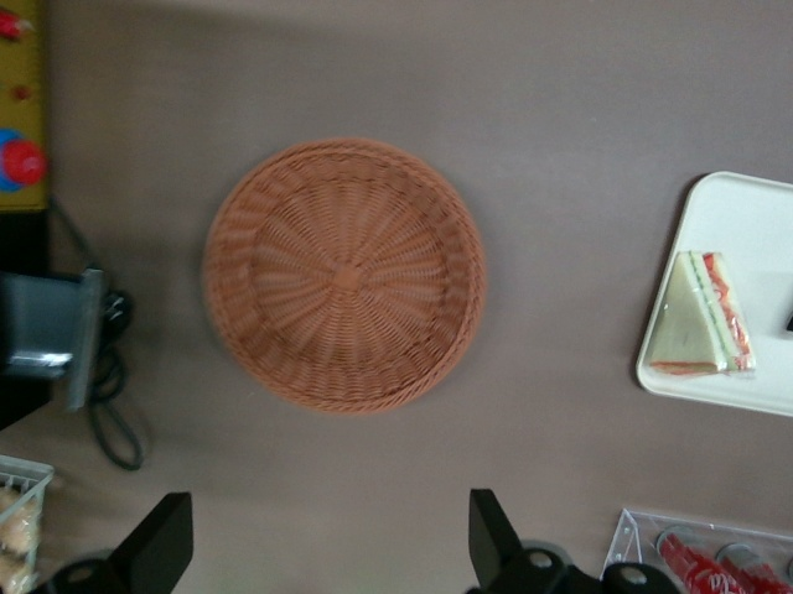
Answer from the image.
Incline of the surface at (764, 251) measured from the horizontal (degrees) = 0
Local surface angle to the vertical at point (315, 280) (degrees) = 89
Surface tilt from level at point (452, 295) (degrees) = 48
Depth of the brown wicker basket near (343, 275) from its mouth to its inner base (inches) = 1.5
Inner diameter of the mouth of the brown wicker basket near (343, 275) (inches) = 11.1
